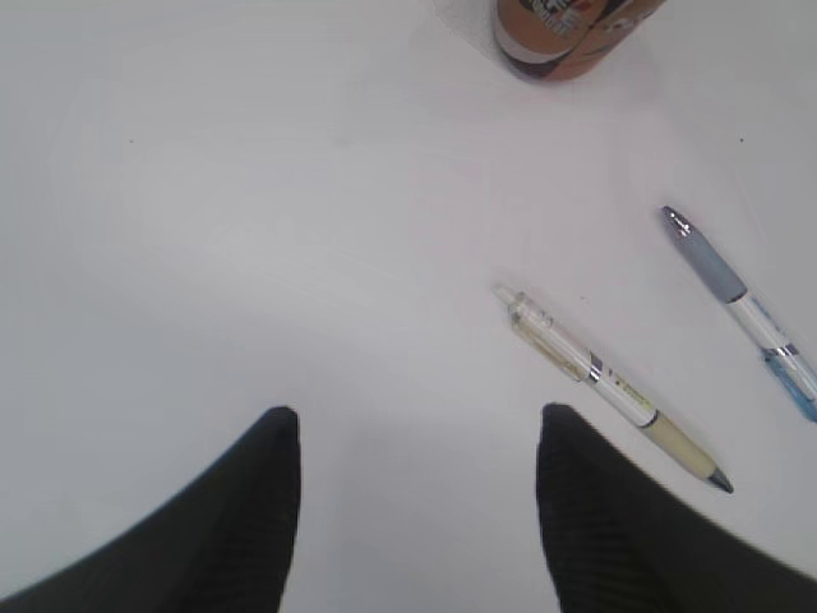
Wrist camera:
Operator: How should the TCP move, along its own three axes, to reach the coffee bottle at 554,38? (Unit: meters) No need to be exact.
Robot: right: 0.06 m / up: 0.07 m / forward: 0.17 m
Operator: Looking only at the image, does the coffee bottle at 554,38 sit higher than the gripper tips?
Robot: yes
